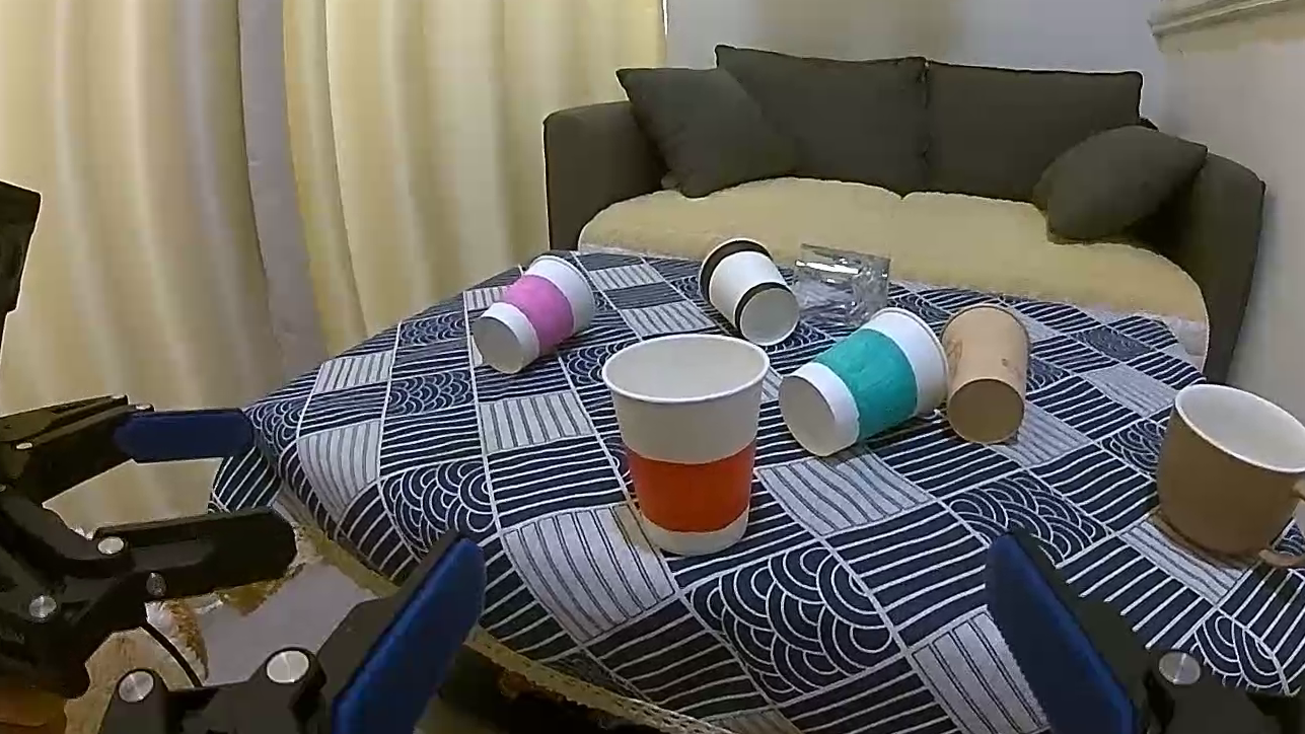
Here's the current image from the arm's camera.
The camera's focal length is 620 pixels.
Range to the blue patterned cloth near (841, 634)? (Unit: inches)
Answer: ~10.0 in.
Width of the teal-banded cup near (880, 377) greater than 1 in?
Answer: Yes.
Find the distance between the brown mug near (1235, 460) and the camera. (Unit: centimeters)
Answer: ~23.0 cm.
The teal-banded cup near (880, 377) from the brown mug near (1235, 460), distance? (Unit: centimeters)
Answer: ~21.1 cm.
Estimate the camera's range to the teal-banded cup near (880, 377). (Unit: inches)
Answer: ~14.2 in.
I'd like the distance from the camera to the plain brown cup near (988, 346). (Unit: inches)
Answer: ~15.1 in.
